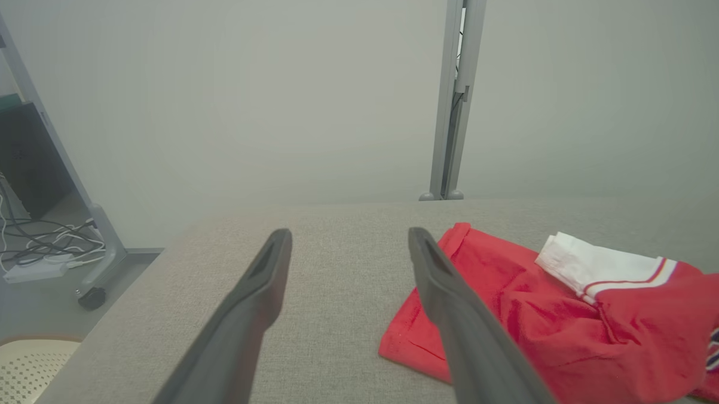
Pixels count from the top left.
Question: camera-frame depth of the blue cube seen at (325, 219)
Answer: I can't see the blue cube here.

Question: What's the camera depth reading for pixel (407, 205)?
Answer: From the viewpoint of this photo, pixel (407, 205) is 48.5 centimeters away.

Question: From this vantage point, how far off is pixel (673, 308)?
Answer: The scene depth at pixel (673, 308) is 21.4 centimeters.

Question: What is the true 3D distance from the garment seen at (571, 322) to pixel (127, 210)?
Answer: A straight line from the garment seen at (571, 322) to pixel (127, 210) would be 108.4 centimeters long.

